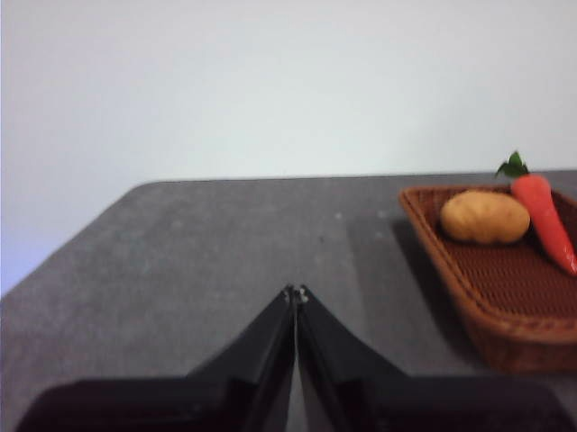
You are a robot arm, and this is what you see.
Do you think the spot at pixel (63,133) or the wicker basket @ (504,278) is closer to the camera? The wicker basket @ (504,278).
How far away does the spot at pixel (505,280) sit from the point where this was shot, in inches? Estimated at 16 inches.
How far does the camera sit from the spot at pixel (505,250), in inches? Somewhere near 18 inches.
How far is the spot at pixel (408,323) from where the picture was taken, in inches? It's roughly 15 inches from the lens.
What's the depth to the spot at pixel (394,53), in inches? Its depth is about 28 inches.
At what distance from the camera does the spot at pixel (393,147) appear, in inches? Roughly 30 inches from the viewpoint.
